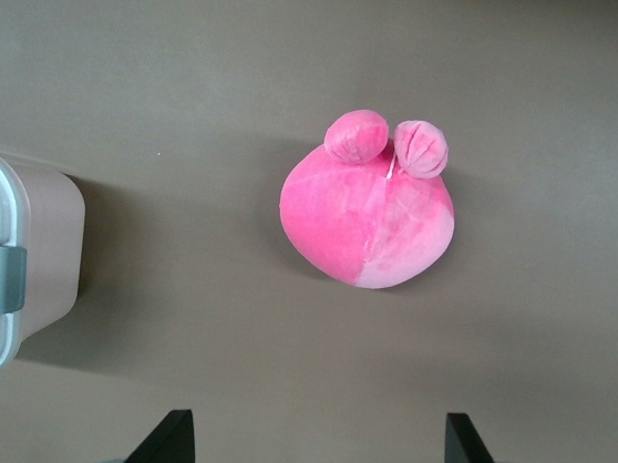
Query: Does a tool sliding straight from the lid to the toy move toward the image's right edge?
Result: Yes
Query: To bring the toy horizontally closer to the lid, is moving it leftward in the image the wrong way?
Result: No
